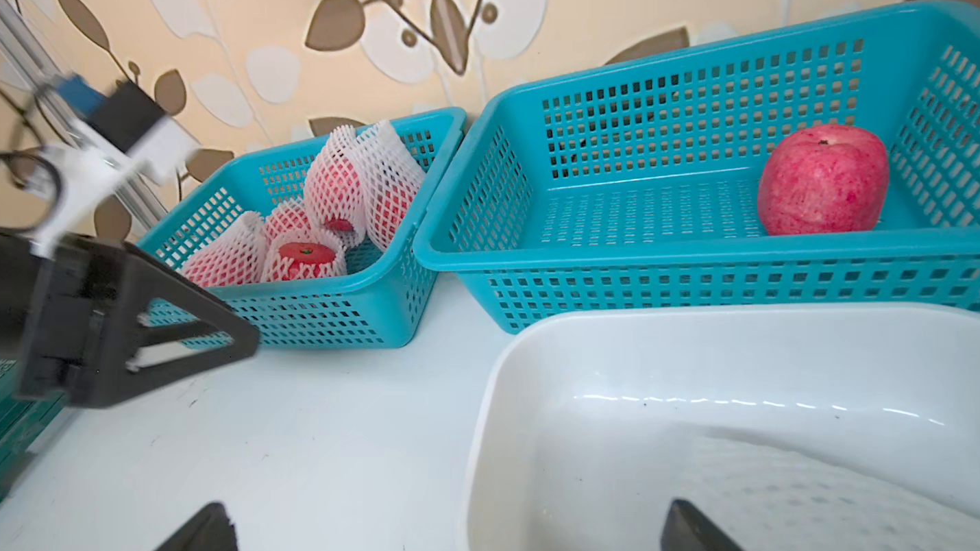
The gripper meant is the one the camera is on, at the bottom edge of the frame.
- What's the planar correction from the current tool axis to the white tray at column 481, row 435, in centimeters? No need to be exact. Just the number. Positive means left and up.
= [-2, -9]
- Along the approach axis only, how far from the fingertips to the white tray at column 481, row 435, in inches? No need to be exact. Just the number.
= 5
